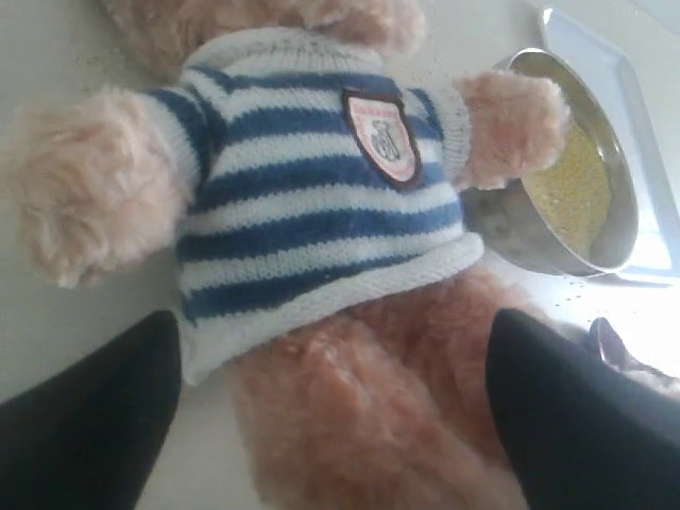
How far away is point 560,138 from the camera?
225 millimetres

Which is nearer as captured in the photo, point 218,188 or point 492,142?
point 218,188

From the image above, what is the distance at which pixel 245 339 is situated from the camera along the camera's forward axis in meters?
0.150

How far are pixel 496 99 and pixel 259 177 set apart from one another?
0.399 feet

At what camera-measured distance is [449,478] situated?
0.129m

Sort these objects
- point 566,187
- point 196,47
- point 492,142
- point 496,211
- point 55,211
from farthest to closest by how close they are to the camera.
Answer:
1. point 566,187
2. point 496,211
3. point 492,142
4. point 196,47
5. point 55,211

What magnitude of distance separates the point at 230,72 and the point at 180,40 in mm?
31

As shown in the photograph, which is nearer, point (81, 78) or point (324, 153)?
point (324, 153)

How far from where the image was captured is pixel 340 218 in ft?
0.526

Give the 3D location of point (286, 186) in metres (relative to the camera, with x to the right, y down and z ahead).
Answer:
(-0.015, -0.013, 0.156)

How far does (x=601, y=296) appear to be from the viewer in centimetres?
40.9

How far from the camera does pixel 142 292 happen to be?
197 mm

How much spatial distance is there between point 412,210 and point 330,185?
3.3 cm

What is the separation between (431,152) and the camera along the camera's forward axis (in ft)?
0.653

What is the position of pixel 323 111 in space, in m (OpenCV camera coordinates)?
(-0.005, -0.039, 0.169)

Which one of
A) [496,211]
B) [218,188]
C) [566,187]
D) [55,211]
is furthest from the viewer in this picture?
[566,187]

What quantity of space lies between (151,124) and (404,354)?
108mm

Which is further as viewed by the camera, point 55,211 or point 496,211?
point 496,211

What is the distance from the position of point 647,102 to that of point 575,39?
0.137 metres

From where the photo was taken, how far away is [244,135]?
0.509 feet

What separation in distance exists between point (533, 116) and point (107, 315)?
184mm

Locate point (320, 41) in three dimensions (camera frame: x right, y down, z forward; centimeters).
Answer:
(-0.6, -6.2, 17.3)

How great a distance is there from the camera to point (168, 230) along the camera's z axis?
0.136 meters
